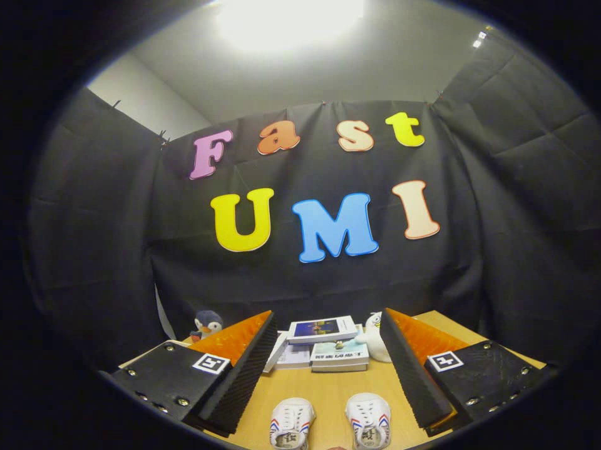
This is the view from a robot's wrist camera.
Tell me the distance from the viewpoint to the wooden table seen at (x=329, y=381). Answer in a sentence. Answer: Looking through the camera, the wooden table seen at (x=329, y=381) is about 397 millimeters away.
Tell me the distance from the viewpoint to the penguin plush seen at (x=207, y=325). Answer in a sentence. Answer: Looking through the camera, the penguin plush seen at (x=207, y=325) is about 564 millimeters away.
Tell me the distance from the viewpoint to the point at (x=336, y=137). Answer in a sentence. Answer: Looking through the camera, the point at (x=336, y=137) is about 988 millimeters away.
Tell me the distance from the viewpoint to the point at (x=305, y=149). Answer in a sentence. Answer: Looking through the camera, the point at (x=305, y=149) is about 1010 millimeters away.
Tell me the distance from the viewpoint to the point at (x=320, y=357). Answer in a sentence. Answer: Looking through the camera, the point at (x=320, y=357) is about 461 millimeters away.
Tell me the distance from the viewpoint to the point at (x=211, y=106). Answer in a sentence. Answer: Looking through the camera, the point at (x=211, y=106) is about 2144 millimeters away.
